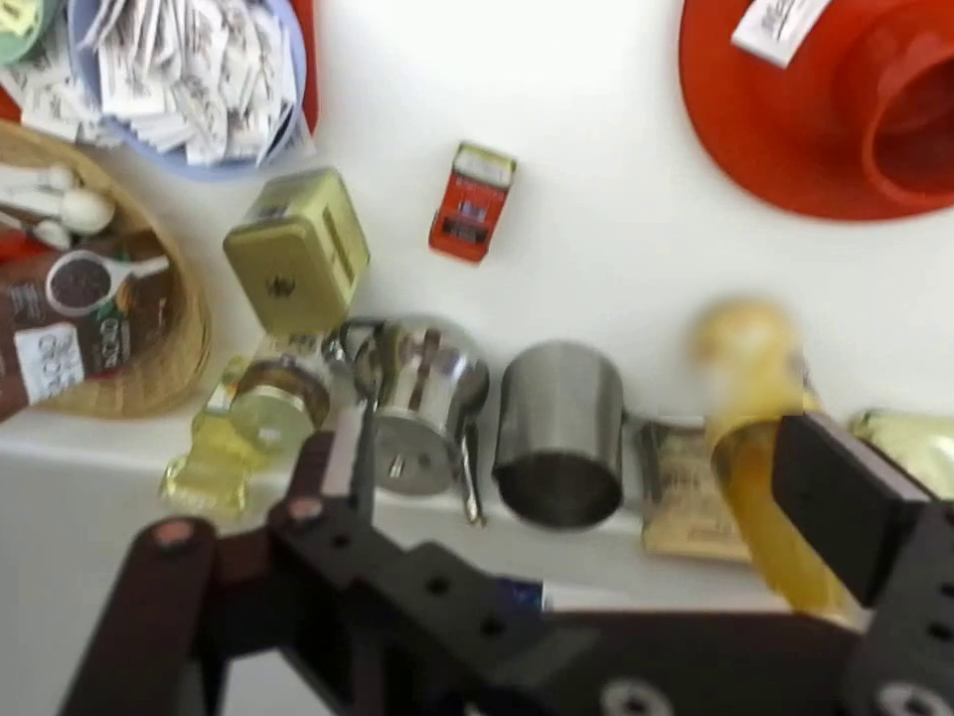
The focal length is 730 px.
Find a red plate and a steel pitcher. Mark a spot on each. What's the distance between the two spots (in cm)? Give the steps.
Red plate: pixel (750, 120), depth ≈ 46.5 cm
Steel pitcher: pixel (560, 428), depth ≈ 53.9 cm
Offset across the image ≈ 23.0 cm
Depth offset = 53.9 - 46.5 = 7.4 cm
Distance = √(offset across the image² + depth offset²) = √(23.0² + 7.4²) = 24.2 cm
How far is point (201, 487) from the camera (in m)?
0.55
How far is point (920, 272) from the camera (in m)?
0.52
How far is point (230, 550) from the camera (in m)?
0.11
